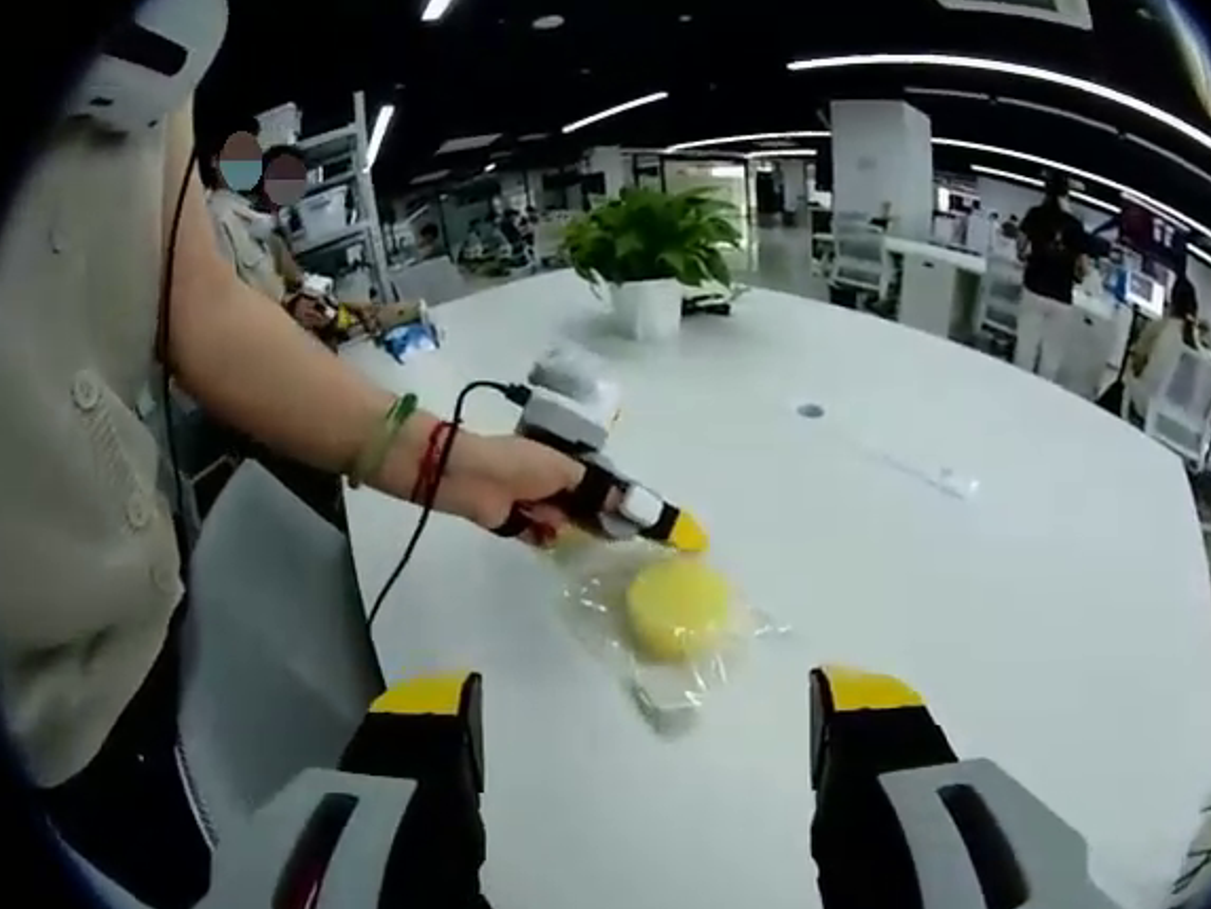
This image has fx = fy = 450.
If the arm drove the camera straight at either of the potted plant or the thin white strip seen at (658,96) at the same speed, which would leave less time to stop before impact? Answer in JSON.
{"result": "the potted plant"}
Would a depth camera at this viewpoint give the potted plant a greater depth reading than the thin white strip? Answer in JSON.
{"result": "no"}
